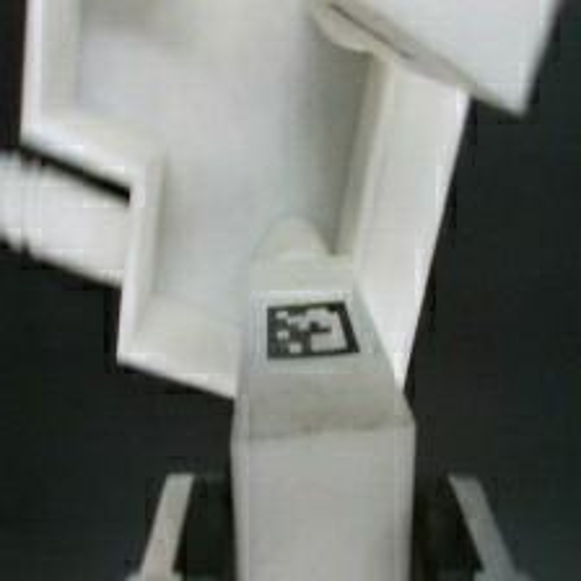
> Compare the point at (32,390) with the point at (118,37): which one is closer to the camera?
The point at (118,37).
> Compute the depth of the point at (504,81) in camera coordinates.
6 cm.
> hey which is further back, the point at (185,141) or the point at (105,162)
The point at (185,141).
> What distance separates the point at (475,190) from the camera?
15 cm.
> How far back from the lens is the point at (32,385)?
16 cm.
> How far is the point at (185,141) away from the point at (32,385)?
8 cm.
